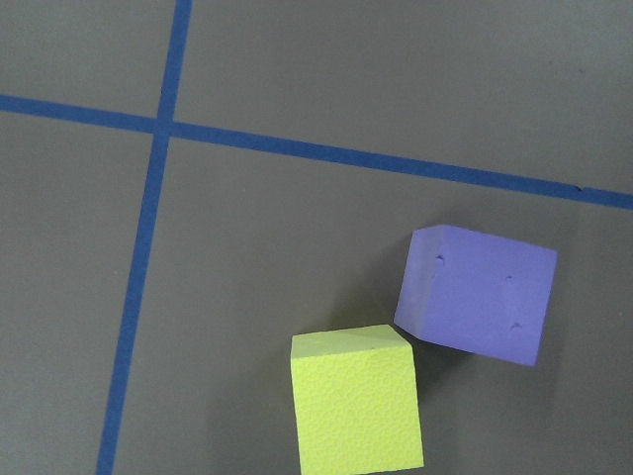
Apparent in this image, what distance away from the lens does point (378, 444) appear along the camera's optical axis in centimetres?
22.0

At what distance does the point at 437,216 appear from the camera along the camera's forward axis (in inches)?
11.41

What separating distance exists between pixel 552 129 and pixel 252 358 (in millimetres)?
239

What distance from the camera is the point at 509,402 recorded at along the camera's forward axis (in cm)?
29.2

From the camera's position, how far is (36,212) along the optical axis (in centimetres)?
27.9

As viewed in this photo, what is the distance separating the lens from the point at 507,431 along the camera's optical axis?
0.291 metres

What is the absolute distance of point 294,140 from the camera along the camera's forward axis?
0.939ft

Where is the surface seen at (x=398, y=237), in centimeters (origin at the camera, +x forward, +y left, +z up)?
(28.9, -5.1, 0.2)

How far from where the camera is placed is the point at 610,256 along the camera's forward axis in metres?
0.295

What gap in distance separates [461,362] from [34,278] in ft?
0.883

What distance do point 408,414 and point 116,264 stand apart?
190mm

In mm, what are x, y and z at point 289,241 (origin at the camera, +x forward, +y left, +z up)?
(286, 17, -2)

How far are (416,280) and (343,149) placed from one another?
94 millimetres

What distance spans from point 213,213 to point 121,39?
0.121 m

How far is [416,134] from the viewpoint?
28.9 cm

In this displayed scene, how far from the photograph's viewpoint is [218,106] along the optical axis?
0.284 metres

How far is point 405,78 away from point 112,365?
0.254 metres

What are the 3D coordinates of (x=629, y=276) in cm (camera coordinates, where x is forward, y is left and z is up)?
(29.5, -20.2, -2.4)
